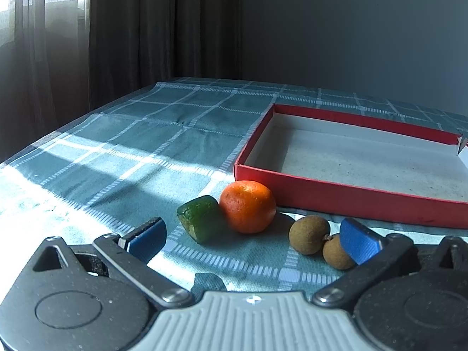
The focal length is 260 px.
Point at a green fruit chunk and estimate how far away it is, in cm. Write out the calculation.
Position in the image: (201, 223)
Edge pixels: (192, 199), (212, 238)
Apparent size = √((212 − 192)² + (238 − 199)²) = 44 px
True size ≈ 3.2 cm
Depth = focal length × true size / apparent size = 260 × 3.2 / 44 = 18.9 cm
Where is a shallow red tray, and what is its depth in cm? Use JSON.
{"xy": [374, 203], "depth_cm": 20.1}
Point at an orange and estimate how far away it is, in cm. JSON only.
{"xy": [247, 206], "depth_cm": 18.7}
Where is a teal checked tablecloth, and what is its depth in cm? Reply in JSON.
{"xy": [126, 150], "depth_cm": 30.7}
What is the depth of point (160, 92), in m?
0.56
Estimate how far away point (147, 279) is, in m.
0.07
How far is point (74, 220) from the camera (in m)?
0.19
